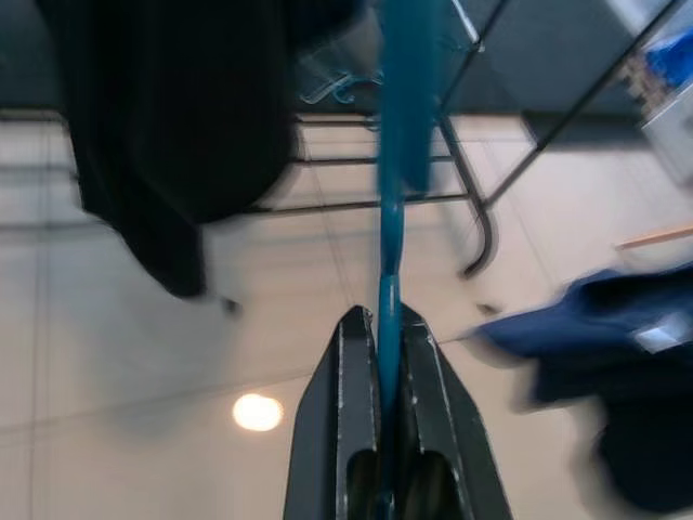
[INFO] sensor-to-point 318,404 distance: 75 millimetres.
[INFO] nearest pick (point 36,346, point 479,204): Point 36,346.
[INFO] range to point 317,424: 72 millimetres.
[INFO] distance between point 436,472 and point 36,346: 934 millimetres.
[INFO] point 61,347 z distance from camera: 799 millimetres.
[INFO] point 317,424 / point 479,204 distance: 1145 millimetres.
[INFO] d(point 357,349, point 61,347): 899 millimetres.
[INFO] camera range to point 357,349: 84 millimetres.
